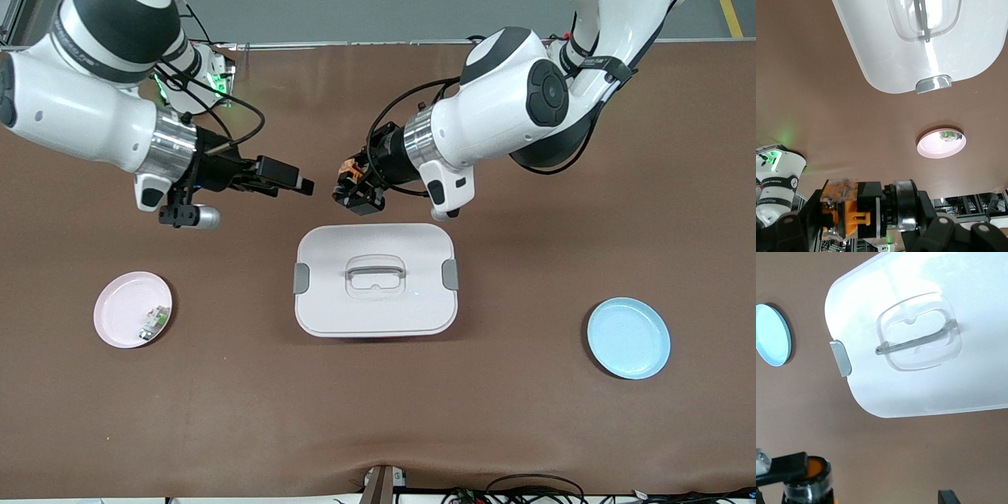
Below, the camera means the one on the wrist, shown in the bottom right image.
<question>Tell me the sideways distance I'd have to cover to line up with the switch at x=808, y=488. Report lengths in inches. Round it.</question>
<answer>2 inches to the left or so.</answer>
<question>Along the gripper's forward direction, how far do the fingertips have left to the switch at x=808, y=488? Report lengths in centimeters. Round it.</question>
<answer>17 centimeters along the approach axis.</answer>
